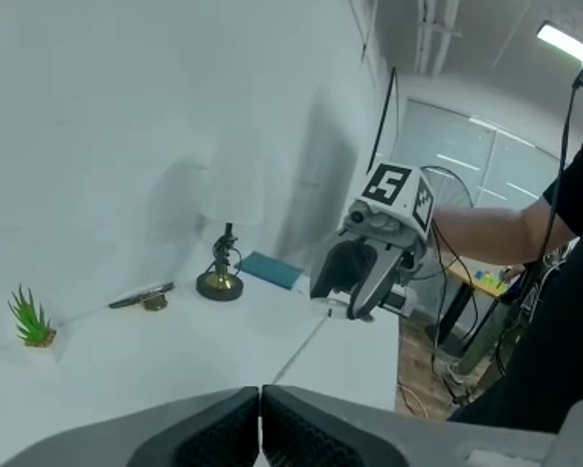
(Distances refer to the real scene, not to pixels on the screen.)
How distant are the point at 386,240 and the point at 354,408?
231 millimetres

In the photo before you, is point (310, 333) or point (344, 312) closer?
point (344, 312)

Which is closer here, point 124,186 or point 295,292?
point 124,186

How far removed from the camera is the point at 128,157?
378 mm

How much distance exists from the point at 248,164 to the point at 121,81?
0.977ft

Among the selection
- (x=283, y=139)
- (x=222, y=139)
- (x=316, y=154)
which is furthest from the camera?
(x=316, y=154)

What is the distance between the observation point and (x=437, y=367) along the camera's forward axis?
1.71 meters

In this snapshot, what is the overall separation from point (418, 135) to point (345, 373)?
2.96 metres

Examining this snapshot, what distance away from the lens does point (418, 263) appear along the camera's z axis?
291 mm

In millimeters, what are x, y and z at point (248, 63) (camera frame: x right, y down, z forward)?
(-109, -487, 584)

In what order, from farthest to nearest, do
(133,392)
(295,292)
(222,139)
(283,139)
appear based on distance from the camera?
(283,139), (295,292), (222,139), (133,392)

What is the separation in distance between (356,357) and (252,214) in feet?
1.35

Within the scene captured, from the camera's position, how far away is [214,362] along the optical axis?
0.36 m

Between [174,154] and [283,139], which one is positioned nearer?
[174,154]

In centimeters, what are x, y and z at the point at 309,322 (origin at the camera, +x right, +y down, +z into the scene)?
(4.9, 23.2, 57.4)

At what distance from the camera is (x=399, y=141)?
2666 mm

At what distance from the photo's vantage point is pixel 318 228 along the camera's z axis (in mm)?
1715

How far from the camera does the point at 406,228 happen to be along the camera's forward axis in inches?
10.67

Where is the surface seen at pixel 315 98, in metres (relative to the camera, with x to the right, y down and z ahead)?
(0.119, -0.629, 1.025)

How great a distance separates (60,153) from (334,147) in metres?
1.46

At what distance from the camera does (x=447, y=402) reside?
131.1 cm

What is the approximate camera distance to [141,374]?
0.926 feet

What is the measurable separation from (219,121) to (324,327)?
1.981ft
